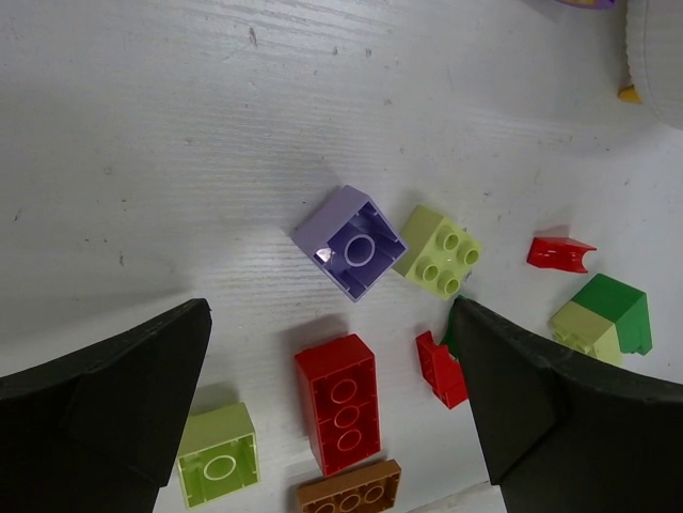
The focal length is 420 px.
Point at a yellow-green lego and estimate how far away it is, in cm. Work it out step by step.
Location: (442, 253)
Endpoints: (401, 232), (466, 273)
Apparent size = √((466 − 401)² + (273 − 232)²) = 77 px
True size ≈ 3.6 cm
Depth = focal length × true size / apparent size = 420 × 3.6 / 77 = 19.6 cm
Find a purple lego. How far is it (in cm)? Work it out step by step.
Location: (349, 239)
Endpoints: (321, 209), (384, 271)
Apparent size = √((384 − 321)² + (271 − 209)²) = 88 px
True size ≈ 3.5 cm
Depth = focal length × true size / apparent size = 420 × 3.5 / 88 = 16.7 cm
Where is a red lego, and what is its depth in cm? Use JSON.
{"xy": [335, 371], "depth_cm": 17.8}
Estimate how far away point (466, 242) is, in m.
0.19
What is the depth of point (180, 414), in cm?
12.7
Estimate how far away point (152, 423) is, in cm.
10.9
